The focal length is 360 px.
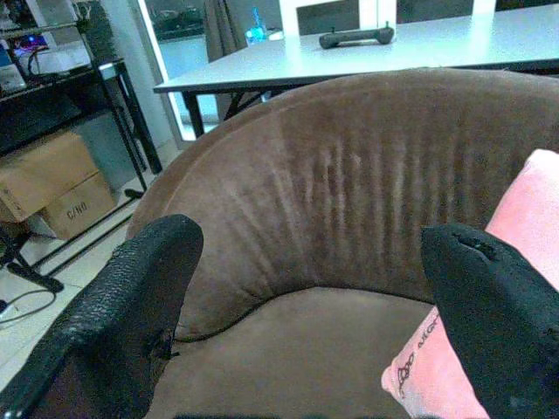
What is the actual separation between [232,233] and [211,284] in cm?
9.2

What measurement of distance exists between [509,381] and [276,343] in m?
0.558

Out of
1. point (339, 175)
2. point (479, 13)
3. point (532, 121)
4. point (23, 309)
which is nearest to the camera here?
point (532, 121)

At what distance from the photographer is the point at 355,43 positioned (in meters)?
0.995

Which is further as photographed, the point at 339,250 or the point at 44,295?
the point at 44,295

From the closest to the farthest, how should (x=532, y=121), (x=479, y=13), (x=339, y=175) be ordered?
1. (x=532, y=121)
2. (x=339, y=175)
3. (x=479, y=13)

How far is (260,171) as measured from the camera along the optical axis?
0.622 m

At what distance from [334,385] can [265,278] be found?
0.739 feet

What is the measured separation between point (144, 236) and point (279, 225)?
556 mm

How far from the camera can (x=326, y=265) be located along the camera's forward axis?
663 mm

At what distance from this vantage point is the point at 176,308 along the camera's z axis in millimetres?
84

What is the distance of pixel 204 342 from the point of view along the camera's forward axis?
0.618m

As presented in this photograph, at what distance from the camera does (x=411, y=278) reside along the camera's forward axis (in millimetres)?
608

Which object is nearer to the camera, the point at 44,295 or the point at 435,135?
the point at 435,135

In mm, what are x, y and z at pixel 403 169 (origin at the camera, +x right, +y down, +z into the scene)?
(189, -63, 571)

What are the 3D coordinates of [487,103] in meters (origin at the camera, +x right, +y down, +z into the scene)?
(0.297, -0.155, 0.520)

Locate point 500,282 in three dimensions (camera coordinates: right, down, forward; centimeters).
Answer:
(4.2, 1.4, 6.9)

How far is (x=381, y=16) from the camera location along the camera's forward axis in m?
1.207

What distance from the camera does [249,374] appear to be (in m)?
0.542

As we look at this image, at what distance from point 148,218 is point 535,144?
0.578 meters

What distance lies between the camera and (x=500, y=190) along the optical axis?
1.656ft

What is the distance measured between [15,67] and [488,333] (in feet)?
6.348

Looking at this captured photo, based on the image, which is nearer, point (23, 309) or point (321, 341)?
point (321, 341)
